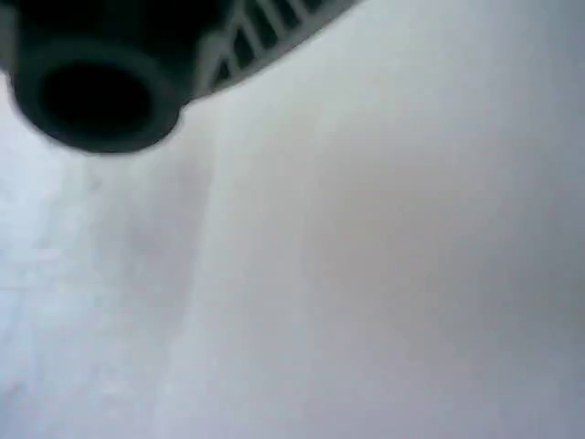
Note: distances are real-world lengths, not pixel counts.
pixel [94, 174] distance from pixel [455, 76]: 161 mm
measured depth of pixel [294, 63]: 179 mm
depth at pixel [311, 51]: 179 mm
